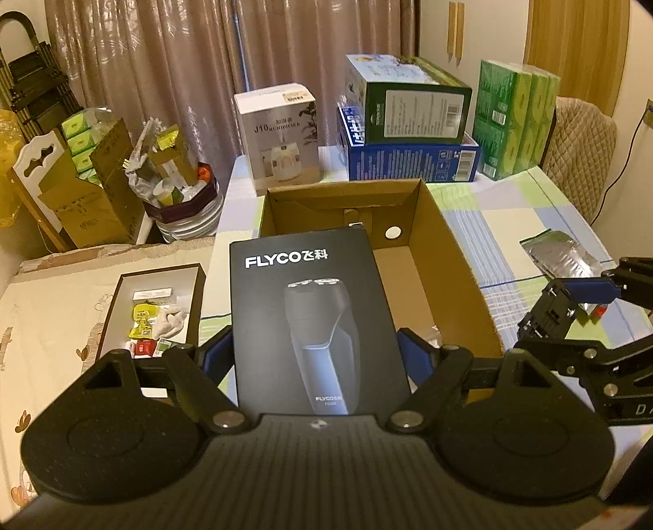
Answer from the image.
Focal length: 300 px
Range to the surface at [377, 132]? Round it.
about 0.51 m
distance from camera to the surface at [500, 365]? Round it.
about 0.08 m
The surface at [138, 113] or the surface at [214, 403], farther from camera?
the surface at [138, 113]
